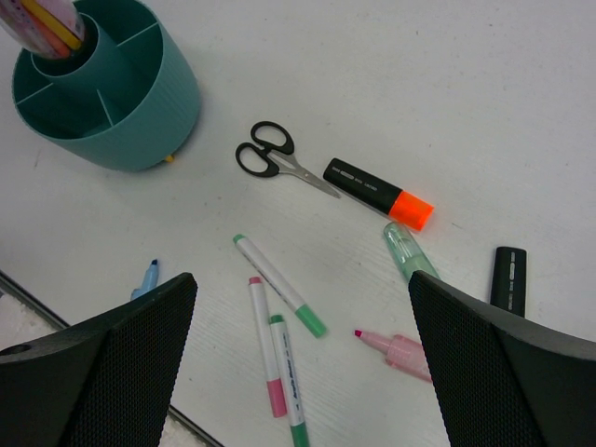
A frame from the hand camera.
**Viewing this photo on a small screen that starts at the top and scrolls down, which of the light-blue pen at pixel (150, 277) or the orange-capped highlighter at pixel (386, 197) comes into view last?**
the light-blue pen

**For a person standing where the camera is and facing the same way, which hand, right or left, is farther from the light-blue pen at pixel (150, 277)?**
right

**A puck slides from the teal organizer at pixel (94, 102) horizontally toward the right border of the image. Will it go over the image's central vertical line?**
yes

**If the light-blue pen at pixel (150, 277) were moved halfway toward the orange-capped highlighter at pixel (386, 197), would it then be right of the orange-capped highlighter at pixel (386, 197) in the camera's view?**
no

**Measuring each object's horizontal distance from the right edge of the image, which is closer, the orange-capped highlighter at pixel (386, 197) or the scissors at pixel (284, 151)?**
the orange-capped highlighter

